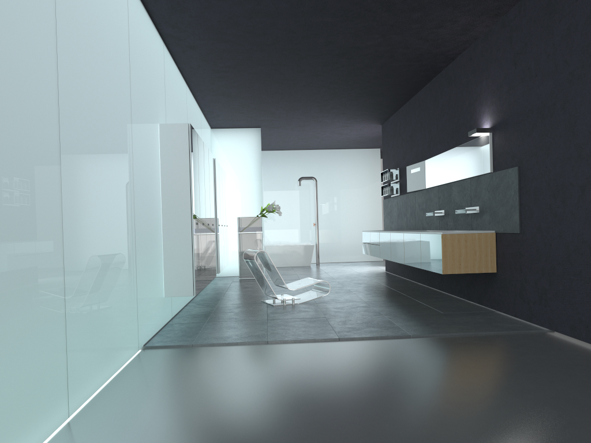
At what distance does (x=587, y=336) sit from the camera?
194 inches

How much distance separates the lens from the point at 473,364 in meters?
4.40

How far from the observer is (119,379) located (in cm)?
425

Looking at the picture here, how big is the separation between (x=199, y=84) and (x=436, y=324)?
19.2 ft

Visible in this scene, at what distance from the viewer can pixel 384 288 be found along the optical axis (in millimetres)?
9759

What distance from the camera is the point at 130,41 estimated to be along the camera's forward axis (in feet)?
17.1

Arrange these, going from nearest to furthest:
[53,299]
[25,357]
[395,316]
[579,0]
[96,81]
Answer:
[25,357], [53,299], [96,81], [579,0], [395,316]

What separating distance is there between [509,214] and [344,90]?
4.55 m

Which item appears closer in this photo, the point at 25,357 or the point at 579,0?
the point at 25,357

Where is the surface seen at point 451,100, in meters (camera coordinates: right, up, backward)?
(2.53, 2.14, -8.31)

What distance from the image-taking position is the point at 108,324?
4.22 meters

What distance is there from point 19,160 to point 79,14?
1.56 meters

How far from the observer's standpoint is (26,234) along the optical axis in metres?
2.83

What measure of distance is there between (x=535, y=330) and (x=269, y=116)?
7.96m

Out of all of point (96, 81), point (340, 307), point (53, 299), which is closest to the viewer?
point (53, 299)

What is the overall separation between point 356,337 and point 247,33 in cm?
418

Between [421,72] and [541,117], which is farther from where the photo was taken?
[421,72]

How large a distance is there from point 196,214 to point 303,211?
10240 millimetres

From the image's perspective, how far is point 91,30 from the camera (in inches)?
158

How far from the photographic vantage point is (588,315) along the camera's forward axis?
489cm

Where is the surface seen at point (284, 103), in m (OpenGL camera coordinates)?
(-0.22, 2.68, -10.63)

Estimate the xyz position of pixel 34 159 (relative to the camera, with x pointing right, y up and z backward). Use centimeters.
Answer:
(-151, 42, -296)
